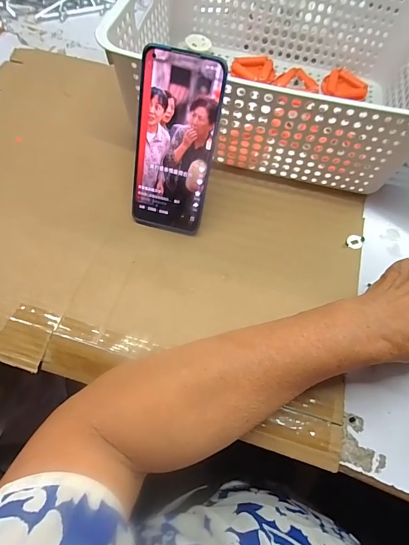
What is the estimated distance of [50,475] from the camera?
0.664 feet

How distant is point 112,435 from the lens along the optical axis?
0.789 ft

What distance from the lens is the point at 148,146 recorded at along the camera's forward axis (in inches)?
13.08

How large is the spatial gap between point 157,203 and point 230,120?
0.371 feet

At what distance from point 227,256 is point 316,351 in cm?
14.9

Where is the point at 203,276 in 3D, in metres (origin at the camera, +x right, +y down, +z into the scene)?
(-0.001, 0.004, 0.351)

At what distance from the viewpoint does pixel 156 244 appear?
36.6cm

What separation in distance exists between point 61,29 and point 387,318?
0.624 metres

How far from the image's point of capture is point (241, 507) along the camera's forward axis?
309mm

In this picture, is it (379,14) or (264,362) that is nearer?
(264,362)

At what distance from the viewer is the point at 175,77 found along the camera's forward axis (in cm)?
30.0

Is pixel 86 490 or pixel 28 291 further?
pixel 28 291

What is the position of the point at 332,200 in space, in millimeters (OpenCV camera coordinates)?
(155, -87, 408)

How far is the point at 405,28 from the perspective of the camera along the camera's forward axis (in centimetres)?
43.7

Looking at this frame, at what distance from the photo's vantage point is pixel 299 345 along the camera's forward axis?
0.252 m

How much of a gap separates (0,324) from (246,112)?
313 millimetres

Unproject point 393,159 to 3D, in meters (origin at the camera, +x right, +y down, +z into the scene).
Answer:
(0.197, -0.118, 0.352)

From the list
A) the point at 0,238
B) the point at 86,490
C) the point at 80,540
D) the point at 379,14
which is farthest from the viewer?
the point at 379,14

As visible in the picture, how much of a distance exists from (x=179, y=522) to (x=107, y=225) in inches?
11.70

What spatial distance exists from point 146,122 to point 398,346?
29.1cm

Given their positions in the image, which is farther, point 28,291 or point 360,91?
point 360,91

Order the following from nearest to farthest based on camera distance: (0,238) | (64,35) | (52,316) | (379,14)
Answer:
(52,316)
(0,238)
(379,14)
(64,35)

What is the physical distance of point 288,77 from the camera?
0.482 meters
